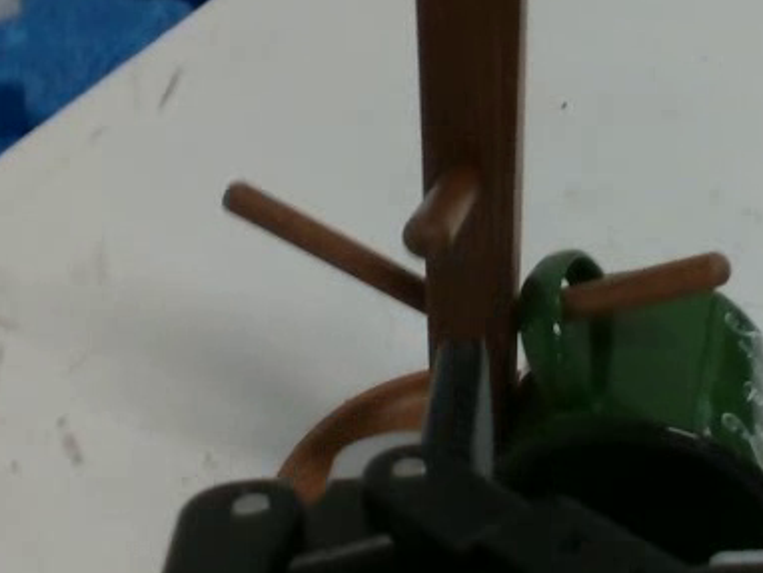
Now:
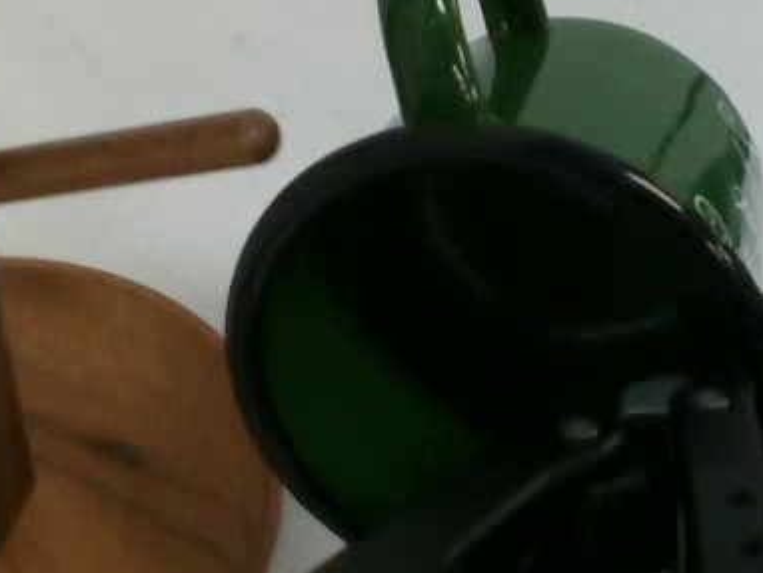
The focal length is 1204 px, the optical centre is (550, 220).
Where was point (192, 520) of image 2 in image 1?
hidden
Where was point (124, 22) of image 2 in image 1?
hidden
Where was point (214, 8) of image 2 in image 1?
[545, 168]
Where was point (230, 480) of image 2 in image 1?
hidden
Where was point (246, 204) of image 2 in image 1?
hidden
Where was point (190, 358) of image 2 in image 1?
hidden
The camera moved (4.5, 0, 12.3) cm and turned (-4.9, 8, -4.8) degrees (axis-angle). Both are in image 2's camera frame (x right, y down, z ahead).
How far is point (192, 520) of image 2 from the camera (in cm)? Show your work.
Same point in image 1: hidden, so can't triangulate
Estimated depth ≈ 30.3 cm
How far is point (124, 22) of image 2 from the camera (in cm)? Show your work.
Same point in image 1: hidden, so can't triangulate
Estimated depth ≈ 42.9 cm
